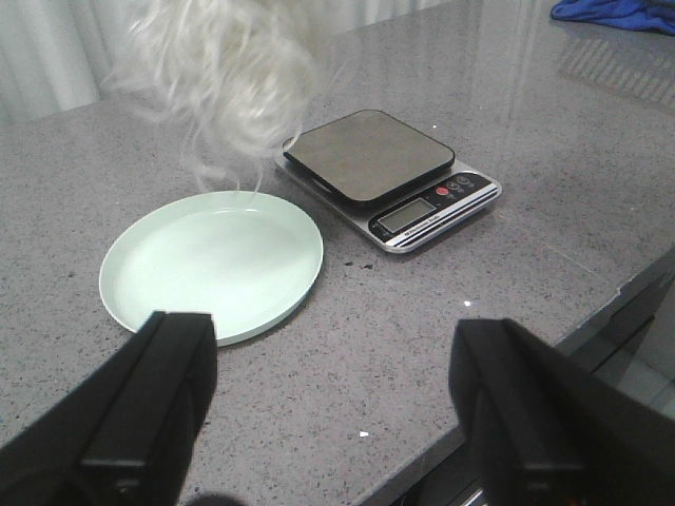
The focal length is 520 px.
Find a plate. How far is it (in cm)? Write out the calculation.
Location: (233, 255)
Edge pixels: (111, 248), (313, 280)
Apparent size = √((313 − 111)² + (280 − 248)²) = 205 px
Real size ≈ 17.9 cm
Depth = focal length × real size ÷ apparent size = 520 × 17.9 ÷ 205 = 45.4 cm
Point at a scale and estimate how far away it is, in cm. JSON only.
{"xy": [397, 183], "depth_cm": 48.2}
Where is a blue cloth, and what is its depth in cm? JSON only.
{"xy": [629, 18], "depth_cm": 88.4}
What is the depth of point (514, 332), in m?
0.100
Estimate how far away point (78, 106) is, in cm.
71.1
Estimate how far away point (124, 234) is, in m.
0.458
